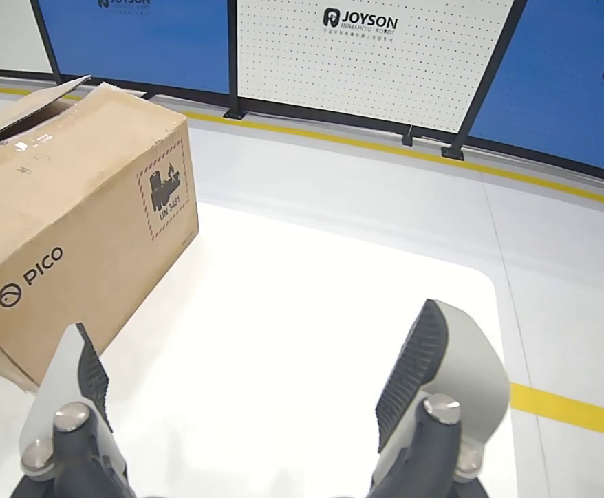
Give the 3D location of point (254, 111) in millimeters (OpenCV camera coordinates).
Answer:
(-362, -981, 2500)

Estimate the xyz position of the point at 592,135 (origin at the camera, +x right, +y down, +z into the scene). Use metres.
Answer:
(1.741, -0.679, 2.136)

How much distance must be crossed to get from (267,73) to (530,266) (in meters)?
1.94

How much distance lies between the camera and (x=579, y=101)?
2046mm

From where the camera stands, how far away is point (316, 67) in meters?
2.25

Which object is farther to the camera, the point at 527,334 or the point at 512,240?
the point at 512,240

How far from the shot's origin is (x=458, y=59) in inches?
81.37

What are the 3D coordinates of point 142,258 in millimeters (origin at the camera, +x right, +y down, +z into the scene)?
(-184, 13, 366)

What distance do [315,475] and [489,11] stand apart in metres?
2.38

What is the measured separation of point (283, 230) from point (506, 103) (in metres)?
2.23

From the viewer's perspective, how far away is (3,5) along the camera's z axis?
2184mm

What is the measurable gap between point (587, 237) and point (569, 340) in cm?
79.2

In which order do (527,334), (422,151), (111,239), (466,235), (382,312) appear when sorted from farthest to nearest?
1. (422,151)
2. (466,235)
3. (527,334)
4. (382,312)
5. (111,239)

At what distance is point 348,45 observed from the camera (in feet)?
7.01

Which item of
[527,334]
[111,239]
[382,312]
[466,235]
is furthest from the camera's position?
[466,235]

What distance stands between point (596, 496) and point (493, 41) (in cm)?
213.6

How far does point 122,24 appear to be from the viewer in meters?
2.25

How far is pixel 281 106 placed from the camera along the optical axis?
8.006 feet

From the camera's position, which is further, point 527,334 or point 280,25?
point 280,25

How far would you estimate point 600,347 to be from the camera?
4.246ft

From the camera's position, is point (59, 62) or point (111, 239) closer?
point (111, 239)

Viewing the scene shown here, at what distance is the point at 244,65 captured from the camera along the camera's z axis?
7.604 ft

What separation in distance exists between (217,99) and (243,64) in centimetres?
32.0
